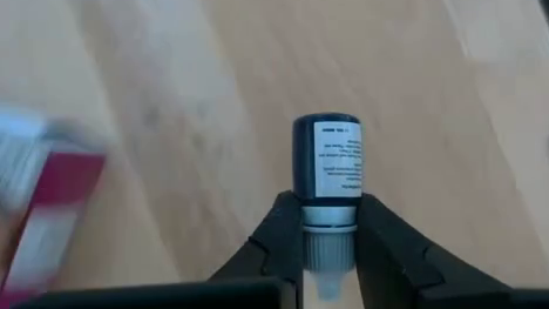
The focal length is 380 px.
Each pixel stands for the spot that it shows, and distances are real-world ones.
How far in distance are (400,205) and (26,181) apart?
12.0 centimetres

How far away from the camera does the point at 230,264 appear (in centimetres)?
6.9

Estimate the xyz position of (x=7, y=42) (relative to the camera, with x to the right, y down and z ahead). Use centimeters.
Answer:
(-9.3, -3.9, 13.6)

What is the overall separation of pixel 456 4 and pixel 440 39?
0.055ft

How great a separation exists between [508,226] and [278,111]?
0.338 feet

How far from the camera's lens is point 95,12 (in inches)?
5.43

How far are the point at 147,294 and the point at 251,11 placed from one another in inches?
4.91

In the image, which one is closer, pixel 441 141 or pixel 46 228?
pixel 46 228

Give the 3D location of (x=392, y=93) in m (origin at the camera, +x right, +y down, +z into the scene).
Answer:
(0.046, -0.024, 0.145)

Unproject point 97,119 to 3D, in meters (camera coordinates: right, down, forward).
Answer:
(-0.062, -0.013, 0.137)

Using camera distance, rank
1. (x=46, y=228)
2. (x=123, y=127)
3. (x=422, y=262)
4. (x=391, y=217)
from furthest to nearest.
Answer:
(x=123, y=127), (x=46, y=228), (x=391, y=217), (x=422, y=262)

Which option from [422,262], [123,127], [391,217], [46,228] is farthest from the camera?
[123,127]

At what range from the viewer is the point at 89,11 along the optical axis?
138mm

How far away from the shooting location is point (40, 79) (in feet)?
0.447

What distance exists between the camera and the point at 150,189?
0.138 m

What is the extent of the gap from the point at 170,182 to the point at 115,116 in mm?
31

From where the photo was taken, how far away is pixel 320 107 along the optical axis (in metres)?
0.143

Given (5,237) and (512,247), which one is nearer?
(5,237)

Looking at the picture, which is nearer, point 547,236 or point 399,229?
point 399,229

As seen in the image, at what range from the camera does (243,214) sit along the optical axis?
140 millimetres

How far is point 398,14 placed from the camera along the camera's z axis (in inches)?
5.76

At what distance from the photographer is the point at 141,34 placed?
139 mm

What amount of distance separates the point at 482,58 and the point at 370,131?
0.057 meters
